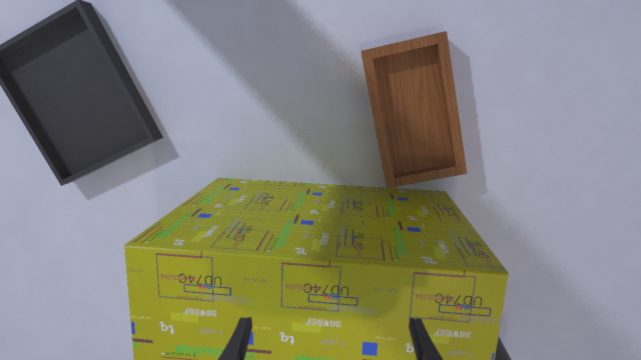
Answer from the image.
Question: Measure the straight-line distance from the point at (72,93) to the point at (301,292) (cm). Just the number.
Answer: 28.2

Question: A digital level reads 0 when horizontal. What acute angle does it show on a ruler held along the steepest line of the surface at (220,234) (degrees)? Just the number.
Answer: 90

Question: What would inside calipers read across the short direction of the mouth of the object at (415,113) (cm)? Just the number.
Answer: 4.9

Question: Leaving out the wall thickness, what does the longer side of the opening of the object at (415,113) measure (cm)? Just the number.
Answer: 9.5

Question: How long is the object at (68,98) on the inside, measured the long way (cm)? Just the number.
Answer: 11.4

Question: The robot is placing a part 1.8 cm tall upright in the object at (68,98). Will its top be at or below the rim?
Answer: no

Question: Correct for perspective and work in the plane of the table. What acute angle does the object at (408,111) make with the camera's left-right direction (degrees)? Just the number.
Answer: 78

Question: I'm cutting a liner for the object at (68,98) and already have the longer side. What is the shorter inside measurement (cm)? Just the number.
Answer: 9.1

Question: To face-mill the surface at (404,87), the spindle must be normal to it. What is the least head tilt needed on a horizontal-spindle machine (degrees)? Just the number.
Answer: 90

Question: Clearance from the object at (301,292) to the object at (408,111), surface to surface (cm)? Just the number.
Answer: 0.4

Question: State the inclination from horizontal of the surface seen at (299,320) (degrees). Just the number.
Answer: 0

